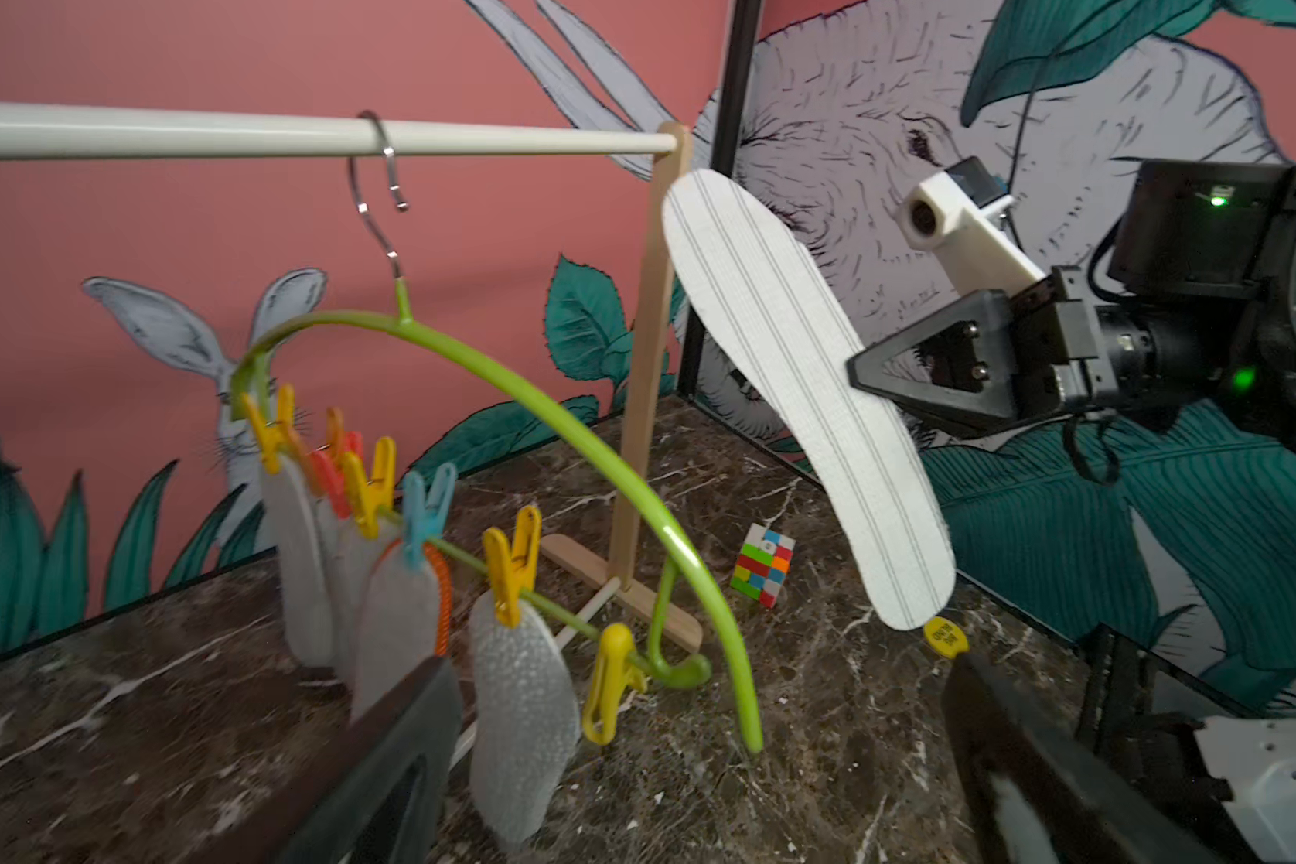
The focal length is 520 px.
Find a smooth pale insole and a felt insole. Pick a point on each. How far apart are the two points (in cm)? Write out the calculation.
Smooth pale insole: pixel (758, 291), depth ≈ 27.3 cm
Felt insole: pixel (284, 488), depth ≈ 35.9 cm
Gap in the image plane ≈ 33.5 cm
Depth gap = 35.9 − 27.3 = 8.6 cm
Total distance = √(gap in the image plane² + depth gap²) = √(33.5² + 8.6²) = 34.6 cm
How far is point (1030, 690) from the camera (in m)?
0.576
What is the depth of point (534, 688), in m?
0.279
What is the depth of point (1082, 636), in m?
0.685
